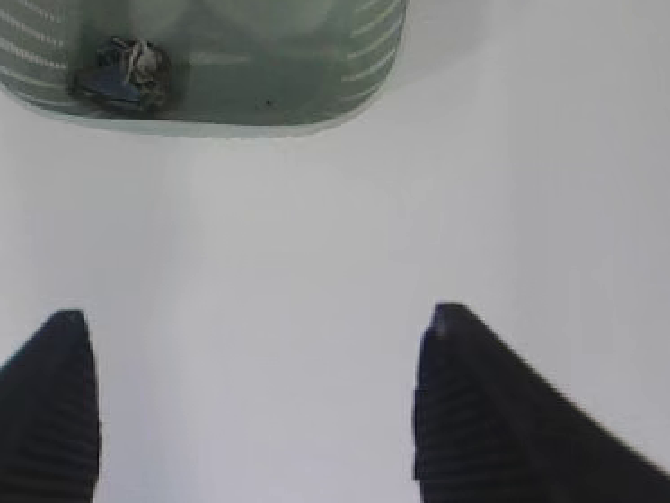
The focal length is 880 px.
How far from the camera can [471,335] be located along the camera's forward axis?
0.365 ft

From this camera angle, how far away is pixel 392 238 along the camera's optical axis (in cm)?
38.8

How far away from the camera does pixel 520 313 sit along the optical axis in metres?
0.392

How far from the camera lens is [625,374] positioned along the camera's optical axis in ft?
1.296

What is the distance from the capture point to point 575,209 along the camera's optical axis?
15.55 inches

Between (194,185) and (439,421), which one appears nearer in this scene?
(439,421)

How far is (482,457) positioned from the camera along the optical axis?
0.096m

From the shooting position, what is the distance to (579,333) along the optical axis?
1.292ft

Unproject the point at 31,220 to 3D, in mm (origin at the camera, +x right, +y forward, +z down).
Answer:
(-132, 376, -13)

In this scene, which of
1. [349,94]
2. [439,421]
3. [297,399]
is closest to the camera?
[439,421]

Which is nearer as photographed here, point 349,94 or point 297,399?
point 349,94

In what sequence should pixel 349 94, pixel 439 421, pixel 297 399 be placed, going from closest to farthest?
pixel 439 421 < pixel 349 94 < pixel 297 399

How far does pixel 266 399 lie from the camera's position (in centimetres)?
38.3

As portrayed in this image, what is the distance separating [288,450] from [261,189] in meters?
0.110

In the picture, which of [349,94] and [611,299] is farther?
[611,299]

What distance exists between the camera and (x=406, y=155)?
0.389 m

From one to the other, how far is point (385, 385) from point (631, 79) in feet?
0.566

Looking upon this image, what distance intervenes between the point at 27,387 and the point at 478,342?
0.052m

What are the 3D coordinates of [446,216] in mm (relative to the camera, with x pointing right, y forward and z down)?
(48, 390, -16)

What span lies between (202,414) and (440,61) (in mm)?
185

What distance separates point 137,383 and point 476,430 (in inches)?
11.85

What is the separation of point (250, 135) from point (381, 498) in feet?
0.564

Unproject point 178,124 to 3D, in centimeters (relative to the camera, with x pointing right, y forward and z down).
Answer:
(-5.1, 28.0, -4.1)
